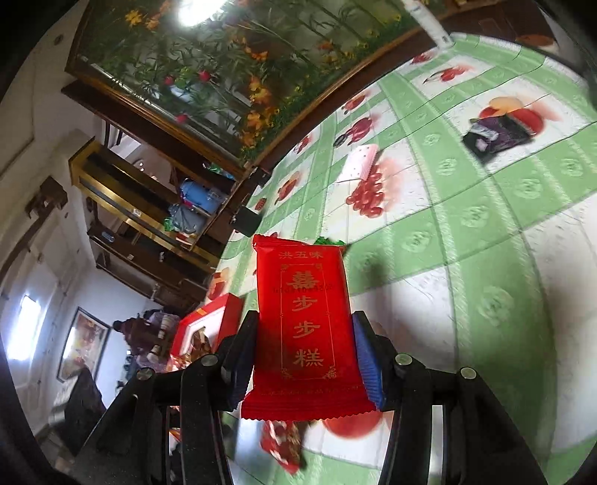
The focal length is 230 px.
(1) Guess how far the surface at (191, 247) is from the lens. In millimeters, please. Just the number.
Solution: 2032
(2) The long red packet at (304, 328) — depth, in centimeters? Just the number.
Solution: 11.0
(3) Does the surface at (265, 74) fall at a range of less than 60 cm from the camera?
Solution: No
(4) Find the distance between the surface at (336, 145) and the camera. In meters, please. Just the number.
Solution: 0.395
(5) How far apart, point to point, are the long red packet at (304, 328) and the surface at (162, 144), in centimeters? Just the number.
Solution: 188.2
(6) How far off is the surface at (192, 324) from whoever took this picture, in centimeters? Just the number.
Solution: 48.7
